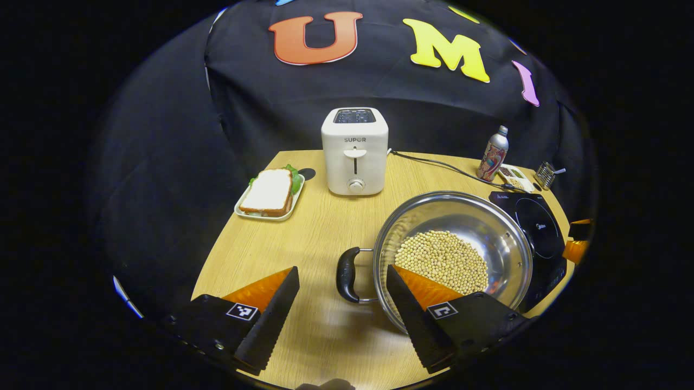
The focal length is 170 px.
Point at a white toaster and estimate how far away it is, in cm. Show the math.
Position in the image: (355, 128)
Edge pixels: (323, 151), (386, 151)
Apparent span = 386 - 323 = 63 px
True span: about 10.8 cm
Distance = focal length * true span / apparent span = 170 * 10.8 / 63 = 29.1 cm
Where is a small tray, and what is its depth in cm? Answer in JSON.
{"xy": [239, 213], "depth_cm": 30.8}
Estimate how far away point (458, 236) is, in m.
0.259
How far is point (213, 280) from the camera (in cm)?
20.3
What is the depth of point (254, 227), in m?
0.302
